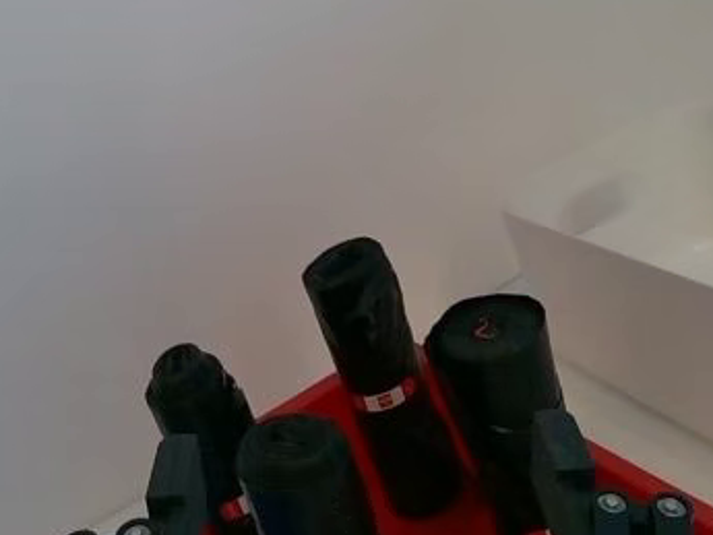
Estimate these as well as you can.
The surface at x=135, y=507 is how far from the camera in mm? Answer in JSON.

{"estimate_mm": 558}

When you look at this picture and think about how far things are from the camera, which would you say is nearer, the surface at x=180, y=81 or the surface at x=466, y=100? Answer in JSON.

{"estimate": "surface at x=180, y=81"}

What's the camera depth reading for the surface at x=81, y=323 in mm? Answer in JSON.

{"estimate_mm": 505}

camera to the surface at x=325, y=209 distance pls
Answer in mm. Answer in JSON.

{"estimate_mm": 572}

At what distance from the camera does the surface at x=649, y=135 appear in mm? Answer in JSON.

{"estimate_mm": 595}

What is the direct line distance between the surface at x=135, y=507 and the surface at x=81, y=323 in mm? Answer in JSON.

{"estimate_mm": 138}

